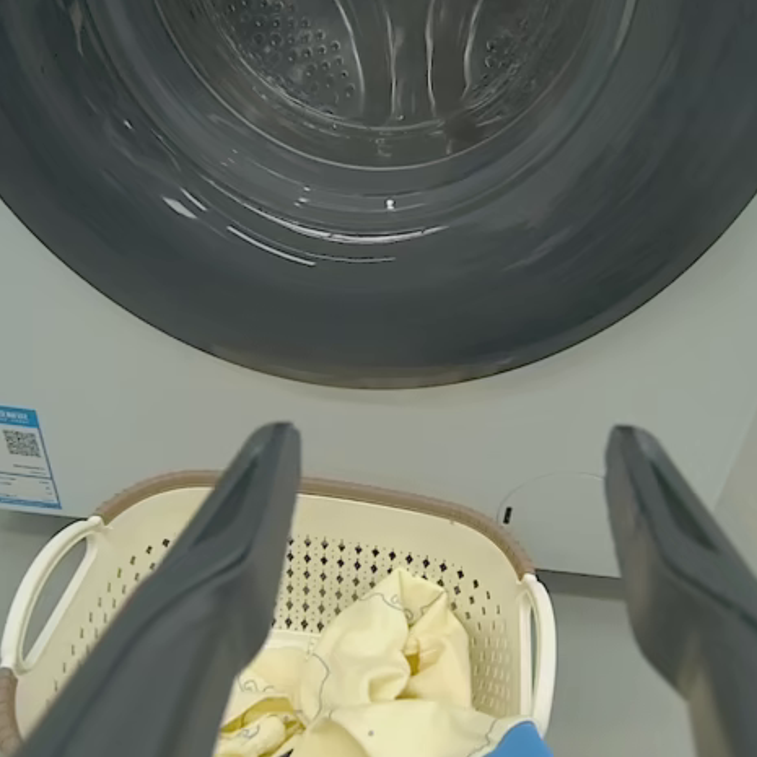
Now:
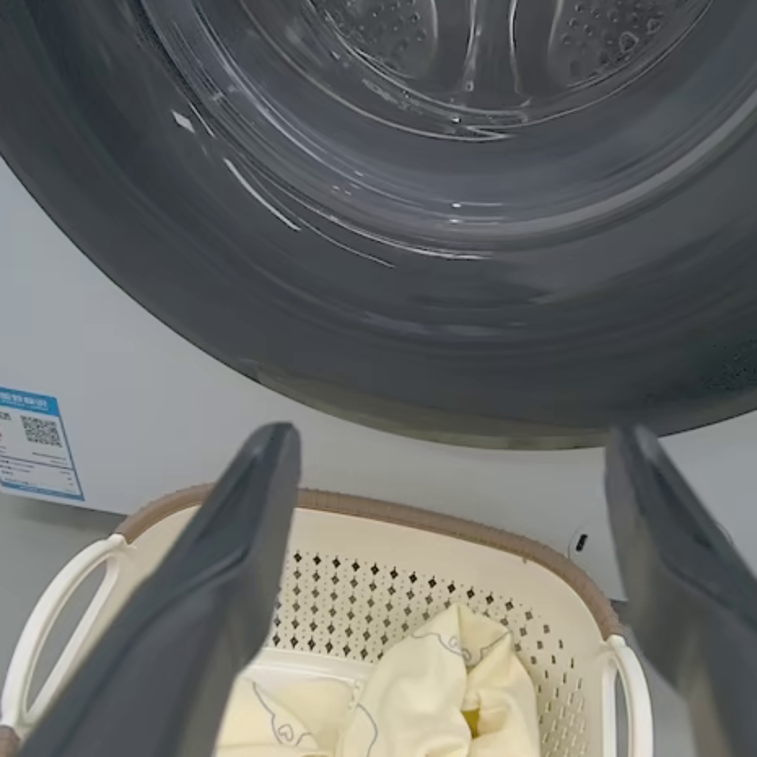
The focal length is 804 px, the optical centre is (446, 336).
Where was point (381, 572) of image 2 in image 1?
[330, 546]
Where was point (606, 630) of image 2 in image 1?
[520, 571]
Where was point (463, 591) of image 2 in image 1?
[402, 558]
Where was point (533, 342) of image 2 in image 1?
[444, 328]
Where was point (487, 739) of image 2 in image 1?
[425, 673]
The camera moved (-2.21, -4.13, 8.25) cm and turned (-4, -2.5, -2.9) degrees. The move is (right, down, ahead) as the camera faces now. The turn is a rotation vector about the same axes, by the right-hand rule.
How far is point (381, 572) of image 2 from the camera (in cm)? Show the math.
Match in image 1: (330, 546)
Lens distortion: small
Without the rotation = (330, 546) rotated by (4, 2.5, 2.9) degrees = (358, 481)
Shift in y = 481 − 572 = -91 px
Pixels from centre = 481 − 336 = 145 px
Depth = (focal length × move down − pixels from centre × move ahead) ÷ shift = (804 × (-4.13) − 145 × 8.25) ÷ (-91) = (-3320.52 − 1196.25) ÷ (-91) = -4516.77 ÷ (-91) = 49.6 cm
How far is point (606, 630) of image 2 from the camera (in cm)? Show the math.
Match in image 1: (520, 571)
Lens distortion: small
Without the rotation = (520, 571) rotated by (4, 2.5, 2.9) degrees = (543, 516)
Shift in y = 516 − 630 = -114 px
Pixels from centre = 516 − 336 = 180 px
Depth = (focal length × move down − pixels from centre × move ahead) ÷ shift = (804 × (-4.13) − 180 × 8.25) ÷ (-114) = (-3320.52 − 1485) ÷ (-114) = -4805.52 ÷ (-114) = 42.2 cm
